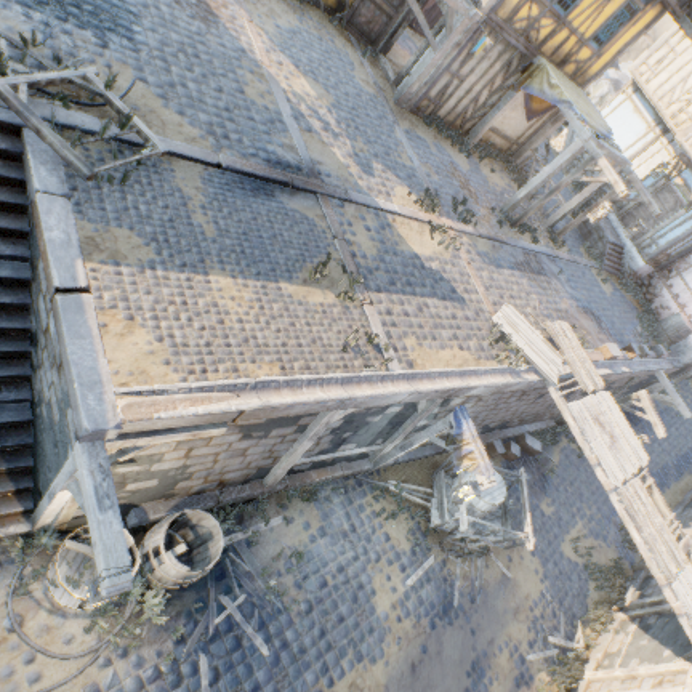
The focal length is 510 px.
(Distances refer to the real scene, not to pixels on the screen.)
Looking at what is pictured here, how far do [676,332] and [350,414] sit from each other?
15653mm

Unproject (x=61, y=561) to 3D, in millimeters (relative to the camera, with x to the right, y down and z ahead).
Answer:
(-4021, 3078, 7186)

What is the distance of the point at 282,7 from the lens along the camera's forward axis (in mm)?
13471

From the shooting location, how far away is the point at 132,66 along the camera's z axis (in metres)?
8.59

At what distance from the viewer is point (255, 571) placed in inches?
344

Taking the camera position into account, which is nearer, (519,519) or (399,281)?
(399,281)

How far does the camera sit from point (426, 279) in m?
10.8

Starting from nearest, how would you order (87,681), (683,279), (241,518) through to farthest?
(87,681)
(241,518)
(683,279)

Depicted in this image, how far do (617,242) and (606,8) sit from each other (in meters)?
8.20

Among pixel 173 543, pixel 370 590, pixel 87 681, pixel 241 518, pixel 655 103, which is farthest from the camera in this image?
pixel 655 103

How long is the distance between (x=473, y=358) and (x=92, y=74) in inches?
310

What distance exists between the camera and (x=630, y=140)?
72.8 ft

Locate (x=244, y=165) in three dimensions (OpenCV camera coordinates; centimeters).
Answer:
(-170, -299, 892)

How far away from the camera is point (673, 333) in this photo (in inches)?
733

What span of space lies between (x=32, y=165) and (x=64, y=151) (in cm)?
41

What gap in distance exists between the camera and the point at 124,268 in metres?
6.48

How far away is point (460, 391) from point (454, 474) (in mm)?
3222

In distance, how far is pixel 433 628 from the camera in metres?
10.3

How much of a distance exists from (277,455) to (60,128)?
18.3 feet

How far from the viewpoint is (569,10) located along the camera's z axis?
13976mm

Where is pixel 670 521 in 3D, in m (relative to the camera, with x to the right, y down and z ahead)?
(7.77, 4.23, 11.79)

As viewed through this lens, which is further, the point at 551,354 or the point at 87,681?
the point at 551,354

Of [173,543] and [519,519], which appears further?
[519,519]
